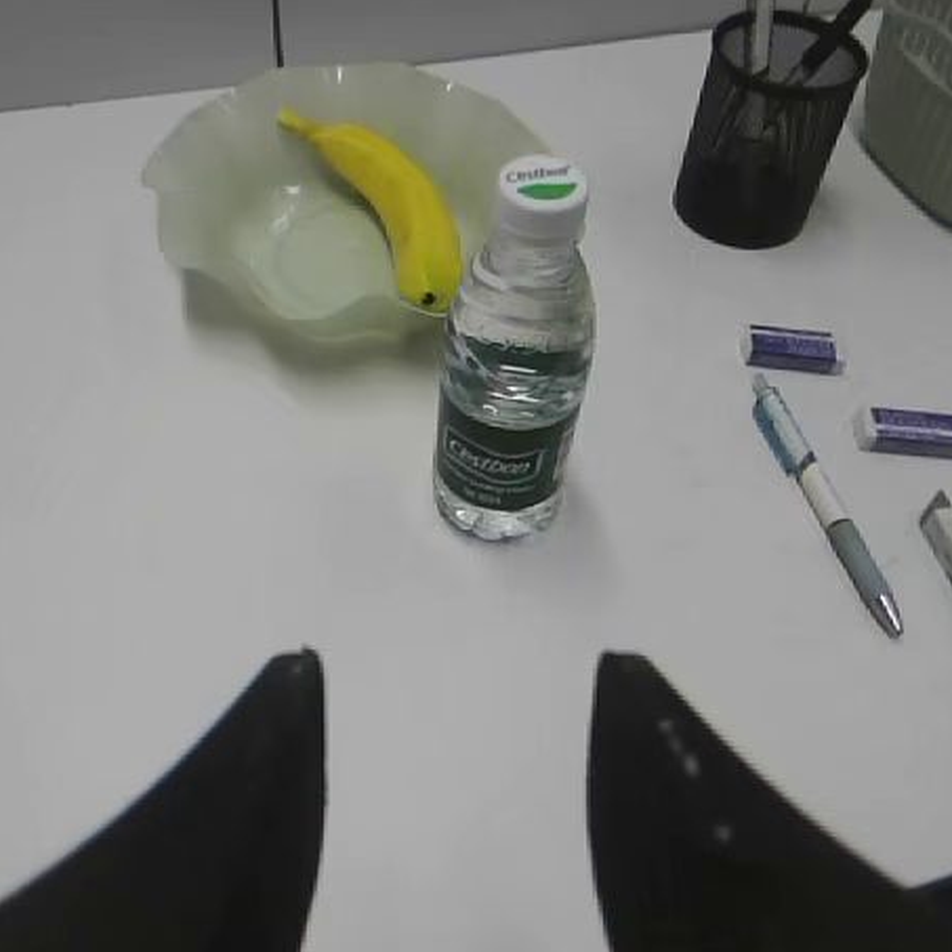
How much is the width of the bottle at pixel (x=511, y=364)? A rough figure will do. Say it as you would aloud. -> fifty-six millimetres
